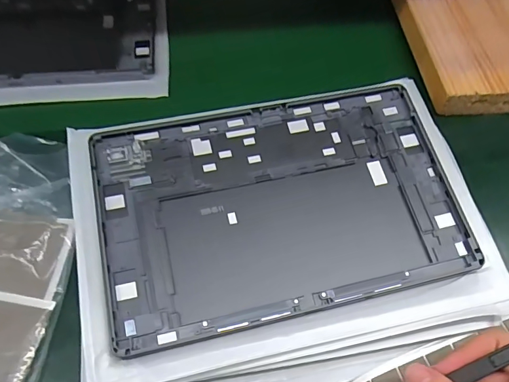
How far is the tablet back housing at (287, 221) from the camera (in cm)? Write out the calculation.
Endpoints: (100, 248), (447, 178)
Physical size ~ 26.2 cm
Apparent size = sqrt((447 - 100)**2 + (248 - 178)**2) = 354 px
Focal length ~ 410 px
Distance from the camera = focal length * physical size / apparent size = 410 * 26.2 / 354 = 30.3 cm
